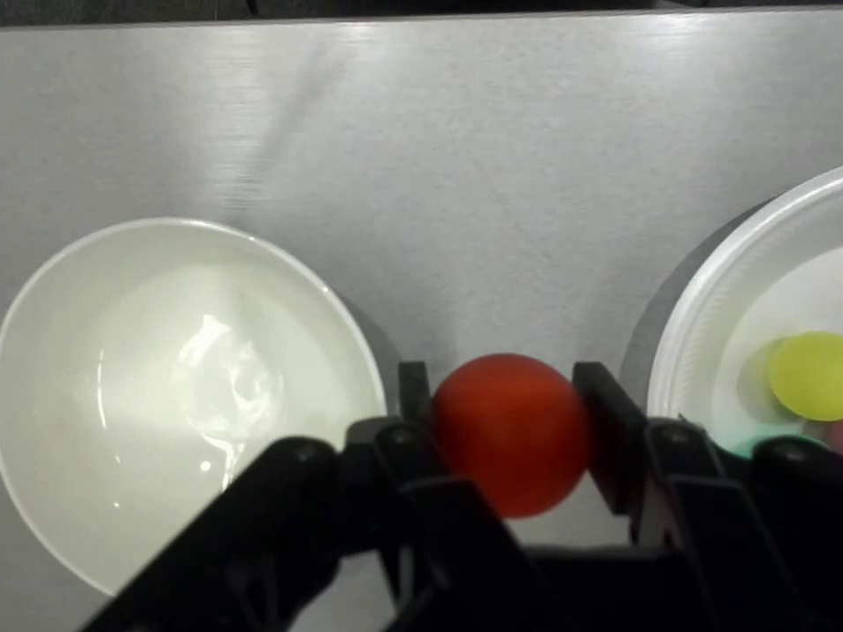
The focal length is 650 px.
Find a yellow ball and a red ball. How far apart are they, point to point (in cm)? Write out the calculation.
Yellow ball: pixel (820, 365), depth ≈ 27.6 cm
Red ball: pixel (509, 414), depth ≈ 14.9 cm
Offset in the image plane ≈ 15.8 cm
Depth offset = 27.6 - 14.9 = 12.7 cm
Distance = √(offset in the image plane² + depth offset²) = √(15.8² + 12.7²) = 20.3 cm
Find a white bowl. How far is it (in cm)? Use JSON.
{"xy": [183, 352], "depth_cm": 33.4}
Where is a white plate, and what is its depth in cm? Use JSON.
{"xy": [828, 262], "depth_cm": 29.7}
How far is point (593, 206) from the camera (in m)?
0.31
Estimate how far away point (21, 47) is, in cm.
33.4
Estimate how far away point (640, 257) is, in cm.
31.1
